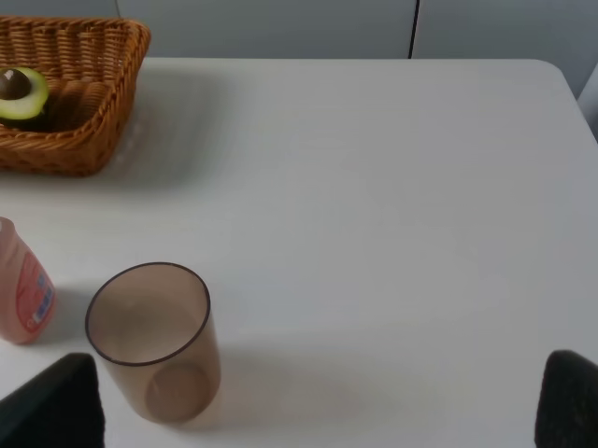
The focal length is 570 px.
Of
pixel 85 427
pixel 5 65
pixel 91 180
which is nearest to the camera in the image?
pixel 85 427

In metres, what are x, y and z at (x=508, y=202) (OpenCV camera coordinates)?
(0.185, -0.021, 0.510)

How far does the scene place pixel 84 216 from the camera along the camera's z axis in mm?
493

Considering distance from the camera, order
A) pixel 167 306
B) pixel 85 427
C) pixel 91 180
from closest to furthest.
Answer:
1. pixel 85 427
2. pixel 167 306
3. pixel 91 180

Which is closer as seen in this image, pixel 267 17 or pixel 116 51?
pixel 116 51

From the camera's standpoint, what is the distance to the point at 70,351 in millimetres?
412

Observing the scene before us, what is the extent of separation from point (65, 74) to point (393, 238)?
38.6 cm

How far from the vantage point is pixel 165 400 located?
338 mm

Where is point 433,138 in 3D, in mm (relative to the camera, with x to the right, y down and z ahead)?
(130, -86, 563)

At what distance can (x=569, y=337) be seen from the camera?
42.2 cm

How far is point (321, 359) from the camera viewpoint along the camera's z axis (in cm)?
40.7

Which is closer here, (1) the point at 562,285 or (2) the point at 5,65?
(1) the point at 562,285

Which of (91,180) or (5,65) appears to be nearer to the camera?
(91,180)

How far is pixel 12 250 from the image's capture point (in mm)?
377

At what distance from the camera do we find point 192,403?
14.07 inches

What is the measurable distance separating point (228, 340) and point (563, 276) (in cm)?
26.9

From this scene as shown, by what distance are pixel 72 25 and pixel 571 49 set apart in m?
0.566

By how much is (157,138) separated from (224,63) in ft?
0.458

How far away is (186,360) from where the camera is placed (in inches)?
12.37

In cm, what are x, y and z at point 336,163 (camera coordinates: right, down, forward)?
(3.4, -5.8, 53.9)

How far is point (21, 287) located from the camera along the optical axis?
389 millimetres

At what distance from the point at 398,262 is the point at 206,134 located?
233 mm

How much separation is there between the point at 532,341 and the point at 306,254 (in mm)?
181
